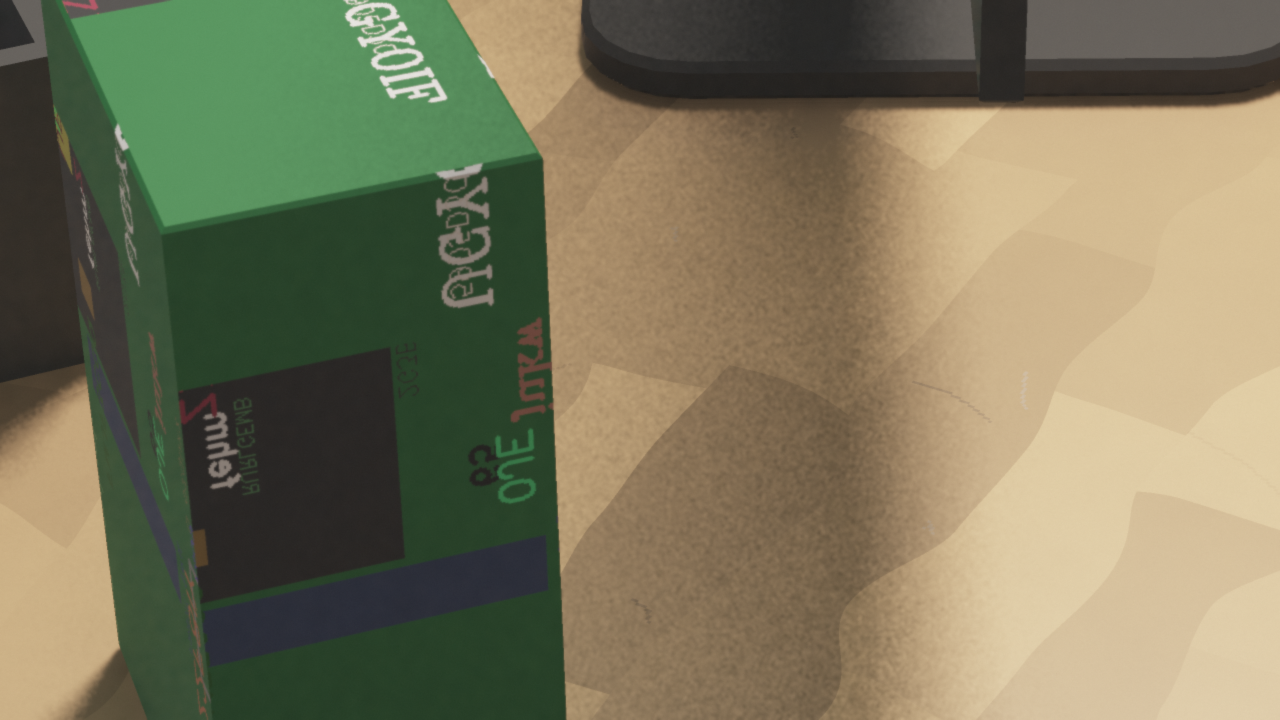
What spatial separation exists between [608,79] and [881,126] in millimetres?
66

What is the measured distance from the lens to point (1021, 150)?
0.94 m

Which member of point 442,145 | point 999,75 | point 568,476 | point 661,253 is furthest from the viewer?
point 661,253

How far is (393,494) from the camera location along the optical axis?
682 mm

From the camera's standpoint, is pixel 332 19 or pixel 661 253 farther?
pixel 661 253

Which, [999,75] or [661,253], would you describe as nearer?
[999,75]

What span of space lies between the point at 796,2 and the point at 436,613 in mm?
309

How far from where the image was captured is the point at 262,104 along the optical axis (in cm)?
66.9

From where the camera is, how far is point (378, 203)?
0.65m

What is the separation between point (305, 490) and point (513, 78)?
0.999 ft

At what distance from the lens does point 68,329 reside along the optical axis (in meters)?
0.87

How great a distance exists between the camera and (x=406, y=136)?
66.0 centimetres

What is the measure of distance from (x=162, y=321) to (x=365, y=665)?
7.7 cm

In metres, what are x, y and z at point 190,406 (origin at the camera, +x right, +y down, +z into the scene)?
(-0.071, 0.007, 0.659)

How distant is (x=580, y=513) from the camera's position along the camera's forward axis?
0.83 meters

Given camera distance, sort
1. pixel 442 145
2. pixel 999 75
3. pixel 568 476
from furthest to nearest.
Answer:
pixel 568 476
pixel 999 75
pixel 442 145

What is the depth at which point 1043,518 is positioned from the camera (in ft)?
2.71

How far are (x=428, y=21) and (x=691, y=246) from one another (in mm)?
226

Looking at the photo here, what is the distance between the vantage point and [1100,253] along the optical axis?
2.958 ft

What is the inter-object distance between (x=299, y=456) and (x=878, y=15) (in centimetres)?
32.9

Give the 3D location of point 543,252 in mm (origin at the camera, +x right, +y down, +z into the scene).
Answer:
(-15, -17, 665)

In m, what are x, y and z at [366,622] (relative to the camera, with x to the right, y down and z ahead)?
(-0.046, 0.044, 0.695)
